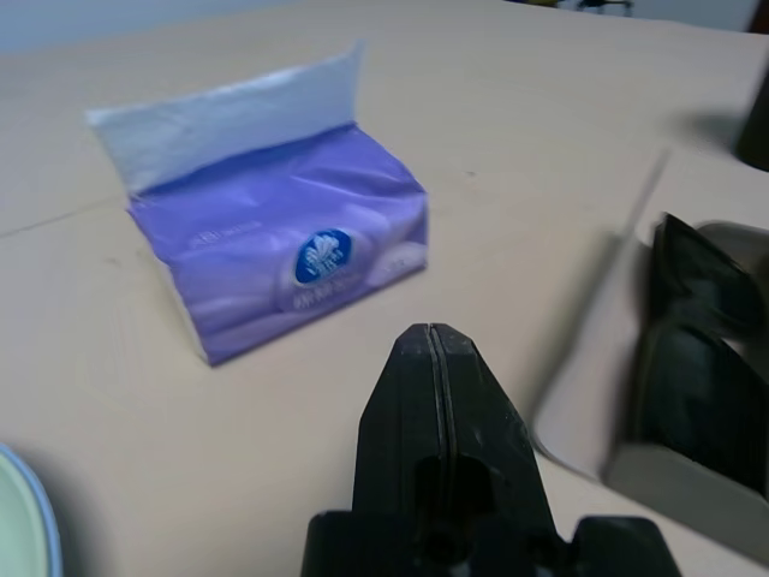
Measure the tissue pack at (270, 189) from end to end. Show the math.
Physical size: about 10.2 cm
Opposite edges: (223, 87), (328, 313)
Size in pixels = sqrt((328 - 223)^2 + (313 - 87)^2) = 249 px
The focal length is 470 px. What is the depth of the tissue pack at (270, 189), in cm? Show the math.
Depth = focal length * physical size / size in pixels = 470 * 10.2 / 249 = 19.3 cm
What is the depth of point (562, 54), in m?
0.54
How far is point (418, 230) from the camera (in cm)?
22.6
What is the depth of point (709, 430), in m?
0.14
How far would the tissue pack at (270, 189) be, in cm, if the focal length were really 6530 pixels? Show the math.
Depth = focal length * physical size / size in pixels = 6530 * 10.2 / 249 = 267.5 cm
